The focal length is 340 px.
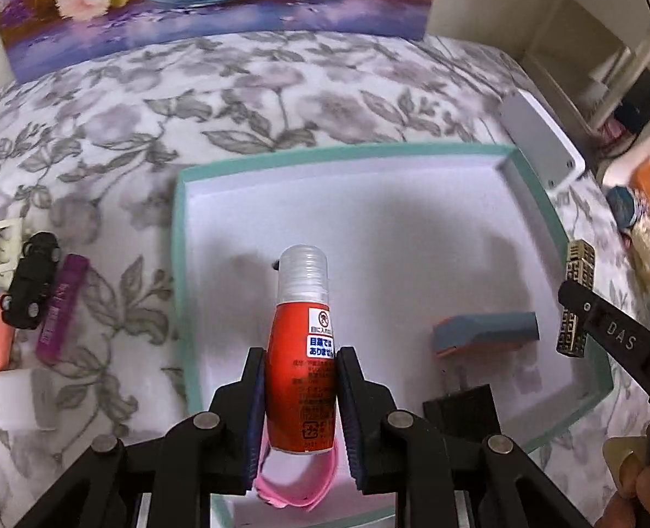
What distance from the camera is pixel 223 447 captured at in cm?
6.8

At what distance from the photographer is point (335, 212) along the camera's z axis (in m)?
0.238

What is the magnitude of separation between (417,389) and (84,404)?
214 mm

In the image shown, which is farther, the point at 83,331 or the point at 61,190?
the point at 61,190

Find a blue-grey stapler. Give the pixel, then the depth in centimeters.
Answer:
[485, 330], 17.2 centimeters

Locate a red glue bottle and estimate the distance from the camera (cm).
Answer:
[302, 349], 10.4 cm

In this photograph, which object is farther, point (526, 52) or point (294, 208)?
point (526, 52)

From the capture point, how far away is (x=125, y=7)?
26.2 cm

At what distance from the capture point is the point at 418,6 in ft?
1.080

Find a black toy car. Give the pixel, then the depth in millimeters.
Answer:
(29, 278), 164 millimeters

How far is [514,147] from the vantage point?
26.3 centimetres

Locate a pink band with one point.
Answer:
(294,483)

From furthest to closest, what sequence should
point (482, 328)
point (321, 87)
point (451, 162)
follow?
point (321, 87) > point (451, 162) > point (482, 328)

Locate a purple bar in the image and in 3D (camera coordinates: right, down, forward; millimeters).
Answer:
(61, 314), at (-177, 33, 174)

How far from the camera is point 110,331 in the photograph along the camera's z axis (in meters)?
0.184

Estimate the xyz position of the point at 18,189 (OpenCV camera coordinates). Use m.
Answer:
(-0.290, -0.075, 0.214)

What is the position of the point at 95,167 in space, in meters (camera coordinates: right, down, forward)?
(-0.195, -0.085, 0.231)

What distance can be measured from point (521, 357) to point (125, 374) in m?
0.273

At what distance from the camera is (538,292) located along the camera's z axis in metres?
0.236

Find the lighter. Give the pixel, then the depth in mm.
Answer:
[574,300], 174 mm

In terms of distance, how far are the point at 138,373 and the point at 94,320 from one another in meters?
0.051

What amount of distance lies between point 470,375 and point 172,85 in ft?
1.214

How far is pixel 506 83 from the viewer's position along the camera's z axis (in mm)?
372
